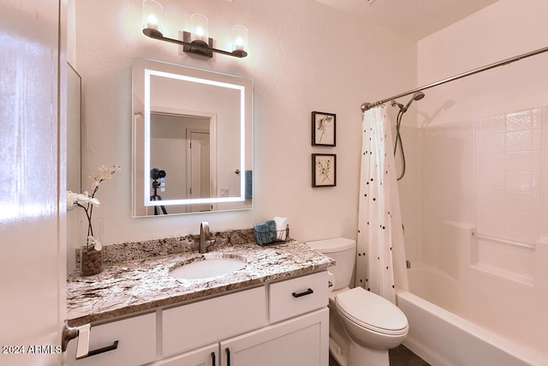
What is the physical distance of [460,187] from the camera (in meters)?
2.10

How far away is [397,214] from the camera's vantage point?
1.92 metres

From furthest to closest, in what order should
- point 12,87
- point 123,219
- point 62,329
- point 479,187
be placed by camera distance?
point 479,187 → point 123,219 → point 62,329 → point 12,87

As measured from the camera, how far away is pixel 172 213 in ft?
4.62

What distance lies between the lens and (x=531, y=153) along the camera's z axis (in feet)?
5.54

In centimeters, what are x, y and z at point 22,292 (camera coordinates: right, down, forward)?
(-35, 15, 33)

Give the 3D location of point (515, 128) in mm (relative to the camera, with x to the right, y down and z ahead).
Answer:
(1789, -407, 1764)

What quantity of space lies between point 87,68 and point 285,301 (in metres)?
1.53

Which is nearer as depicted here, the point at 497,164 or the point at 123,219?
the point at 123,219

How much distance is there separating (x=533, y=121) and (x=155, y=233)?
2.63 metres

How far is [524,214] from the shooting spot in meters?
1.73

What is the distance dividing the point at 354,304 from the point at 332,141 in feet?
3.87

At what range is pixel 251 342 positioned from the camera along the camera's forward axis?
105cm

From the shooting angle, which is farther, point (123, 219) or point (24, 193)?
point (123, 219)

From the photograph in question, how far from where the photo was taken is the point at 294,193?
5.89 feet

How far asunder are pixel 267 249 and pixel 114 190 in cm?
91

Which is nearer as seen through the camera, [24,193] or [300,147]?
[24,193]

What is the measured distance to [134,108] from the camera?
130cm

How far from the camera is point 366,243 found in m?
1.95

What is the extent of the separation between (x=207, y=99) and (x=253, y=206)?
30.0 inches

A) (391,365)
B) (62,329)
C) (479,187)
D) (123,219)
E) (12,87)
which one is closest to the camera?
(12,87)

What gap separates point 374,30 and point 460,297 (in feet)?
8.06

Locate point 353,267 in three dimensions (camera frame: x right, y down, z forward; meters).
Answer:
(0.64, 0.68, 1.92)
